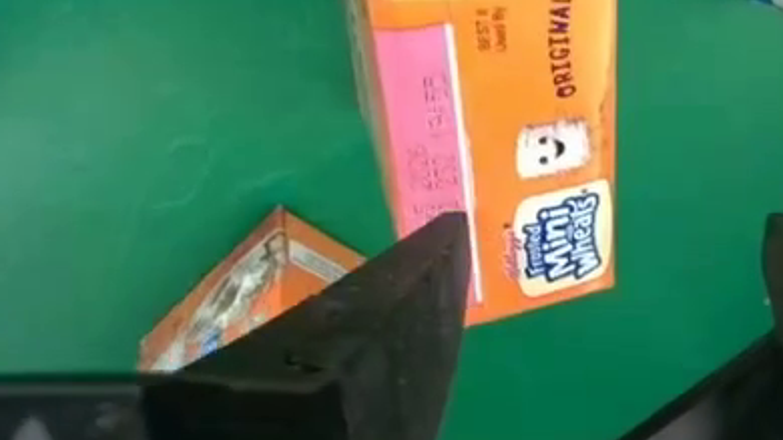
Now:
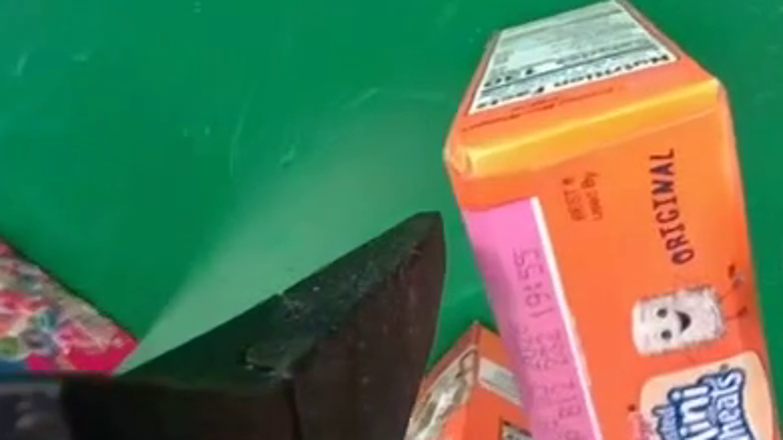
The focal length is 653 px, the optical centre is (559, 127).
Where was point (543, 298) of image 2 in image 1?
[443, 120]
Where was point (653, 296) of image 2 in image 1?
[537, 124]
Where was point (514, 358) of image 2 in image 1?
[405, 181]
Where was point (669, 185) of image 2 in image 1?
[564, 27]
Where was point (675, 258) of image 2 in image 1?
[560, 92]
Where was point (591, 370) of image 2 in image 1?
[476, 191]
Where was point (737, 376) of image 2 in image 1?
[593, 200]
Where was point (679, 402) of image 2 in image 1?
[545, 221]
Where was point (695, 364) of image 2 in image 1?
[563, 187]
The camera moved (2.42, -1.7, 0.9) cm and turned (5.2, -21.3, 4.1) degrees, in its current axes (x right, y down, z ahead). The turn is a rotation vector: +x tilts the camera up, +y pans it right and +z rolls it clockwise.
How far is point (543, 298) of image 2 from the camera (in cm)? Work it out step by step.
Match in image 1: (443, 120)
Lens distortion: small
Without the rotation = (443, 120) rotated by (-5.2, 21.3, -4.1) degrees = (691, 180)
Disparity in x = 691 - 543 = 148 px
Pixels from centre = 691 - 559 = 132 px
Depth = (focal length × move right - pixels from centre × move ahead) / disparity = (653 × 2.42 - 132 × 0.9) / 148 = (1580.26 - 118.8) / 148 = 1461.46 / 148 = 9.9 cm
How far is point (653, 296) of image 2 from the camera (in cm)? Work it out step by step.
Match in image 1: (537, 124)
Lens distortion: small
Without the rotation = (537, 124) rotated by (-5.2, 21.3, -4.1) degrees = (791, 178)
Disparity in x = 791 - 653 = 138 px
Pixels from centre = 791 - 559 = 232 px
Depth = (focal length × move right - pixels from centre × move ahead) / disparity = (653 × 2.42 - 232 × 0.9) / 138 = (1580.26 - 208.8) / 138 = 1371.46 / 138 = 9.9 cm
